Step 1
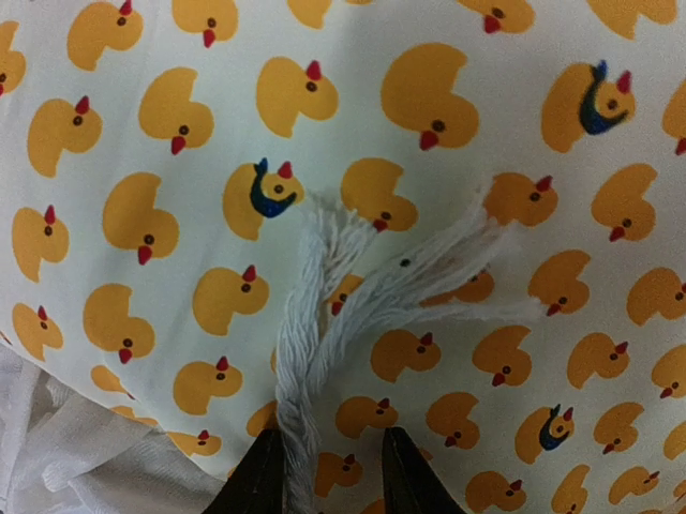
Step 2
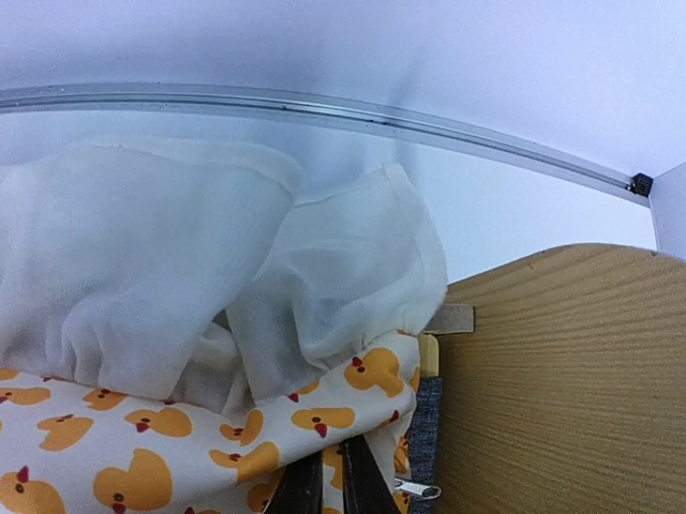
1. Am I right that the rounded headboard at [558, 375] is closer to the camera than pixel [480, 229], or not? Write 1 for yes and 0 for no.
1
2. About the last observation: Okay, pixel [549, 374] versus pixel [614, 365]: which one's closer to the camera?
It looks like pixel [614, 365] is nearer.
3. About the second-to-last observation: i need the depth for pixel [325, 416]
It's about 82 mm away.
